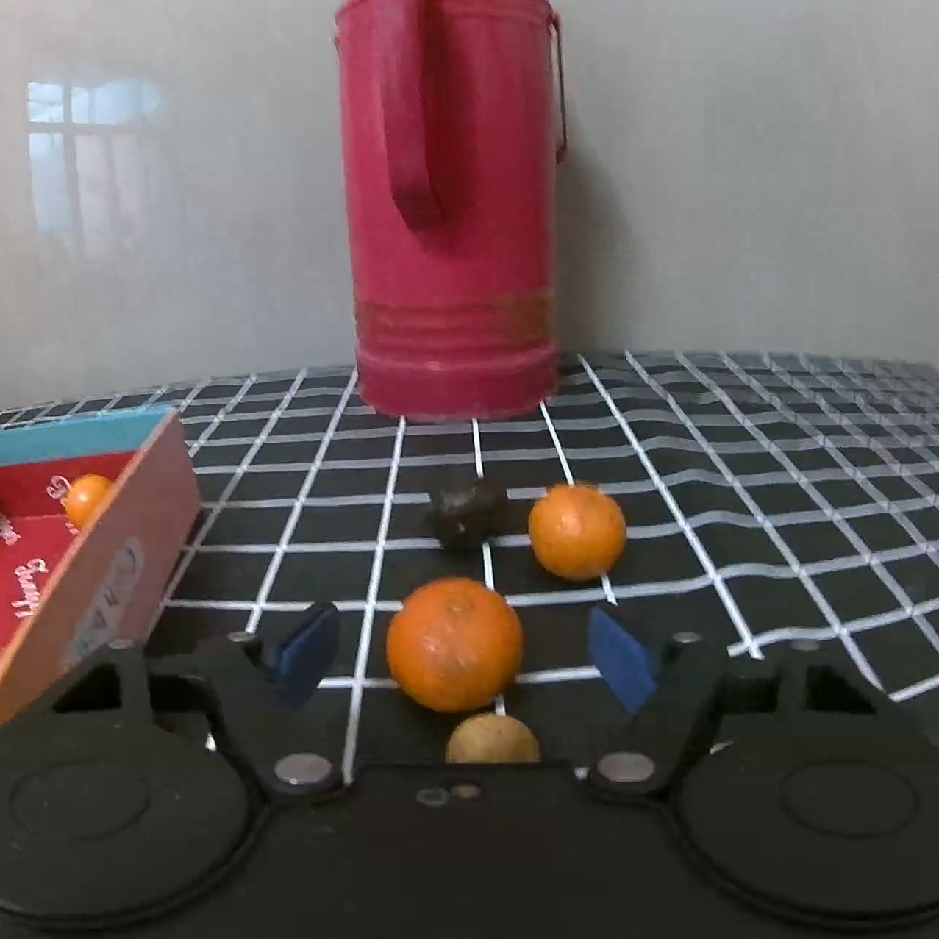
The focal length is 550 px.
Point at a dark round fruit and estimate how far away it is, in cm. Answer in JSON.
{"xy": [468, 511], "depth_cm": 22.5}
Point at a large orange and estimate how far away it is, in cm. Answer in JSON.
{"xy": [455, 643], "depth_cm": 14.7}
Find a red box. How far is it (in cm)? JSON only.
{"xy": [113, 565], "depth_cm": 16.4}
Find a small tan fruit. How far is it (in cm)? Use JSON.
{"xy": [493, 739], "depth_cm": 12.7}
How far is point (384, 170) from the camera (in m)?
0.27
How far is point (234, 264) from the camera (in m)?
0.43
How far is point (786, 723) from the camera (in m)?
0.06
